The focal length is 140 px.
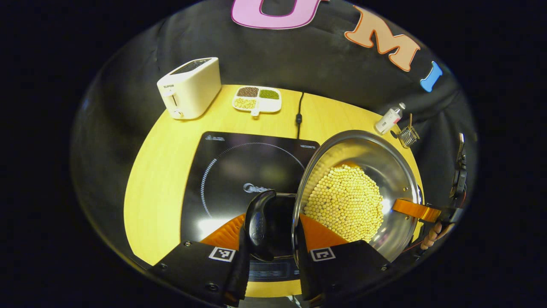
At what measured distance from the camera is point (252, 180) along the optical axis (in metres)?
0.223

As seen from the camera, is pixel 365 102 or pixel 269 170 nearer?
pixel 269 170

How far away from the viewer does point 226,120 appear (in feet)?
1.160

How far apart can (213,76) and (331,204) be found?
1.515 feet

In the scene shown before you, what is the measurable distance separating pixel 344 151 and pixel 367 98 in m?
0.488

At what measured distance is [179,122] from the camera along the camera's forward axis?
325 mm

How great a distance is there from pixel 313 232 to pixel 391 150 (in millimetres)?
202

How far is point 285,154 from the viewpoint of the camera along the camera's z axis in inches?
10.26

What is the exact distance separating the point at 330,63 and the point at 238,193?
0.512 meters

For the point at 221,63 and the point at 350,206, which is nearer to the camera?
the point at 350,206

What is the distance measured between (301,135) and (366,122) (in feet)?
1.149

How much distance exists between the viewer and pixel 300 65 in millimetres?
360

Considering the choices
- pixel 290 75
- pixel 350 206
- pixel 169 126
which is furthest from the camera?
pixel 290 75

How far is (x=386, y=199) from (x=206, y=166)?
1.144 feet

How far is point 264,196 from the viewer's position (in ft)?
0.407

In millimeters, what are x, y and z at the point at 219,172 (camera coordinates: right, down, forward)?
(-95, 30, 220)

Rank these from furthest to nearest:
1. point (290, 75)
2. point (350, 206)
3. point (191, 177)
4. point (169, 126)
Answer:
point (290, 75) → point (169, 126) → point (191, 177) → point (350, 206)

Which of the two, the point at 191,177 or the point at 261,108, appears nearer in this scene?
the point at 191,177

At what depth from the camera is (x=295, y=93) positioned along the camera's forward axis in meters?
0.464

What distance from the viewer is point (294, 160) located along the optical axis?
25.8 cm

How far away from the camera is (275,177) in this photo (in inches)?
9.22

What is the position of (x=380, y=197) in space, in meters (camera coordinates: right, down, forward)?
(0.201, 0.087, 0.189)

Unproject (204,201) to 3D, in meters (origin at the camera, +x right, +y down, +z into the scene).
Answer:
(-0.113, 0.082, 0.191)
